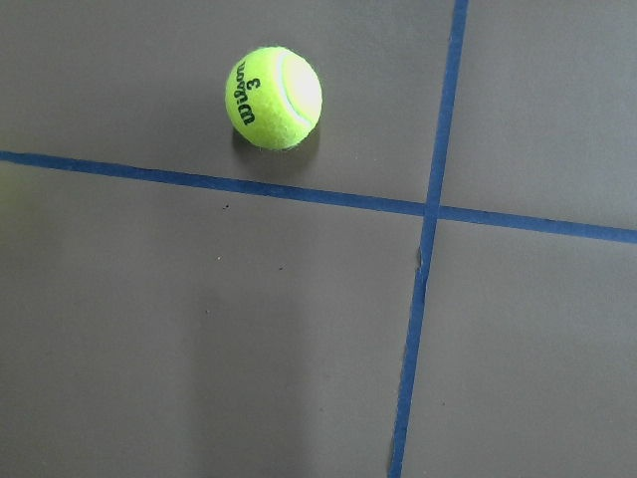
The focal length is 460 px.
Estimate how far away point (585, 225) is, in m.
0.348
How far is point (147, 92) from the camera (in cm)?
36.5
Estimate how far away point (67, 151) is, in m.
0.369
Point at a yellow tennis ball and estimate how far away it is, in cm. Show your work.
Pixel: (273, 87)
Edge pixels: (238, 62), (309, 133)
Size in the image = √((309 - 238)² + (133 - 62)²) = 100 px
Real size ≈ 6.5 cm
Distance = focal length · real size / size in the image = 460 · 6.5 / 100 = 29.9 cm
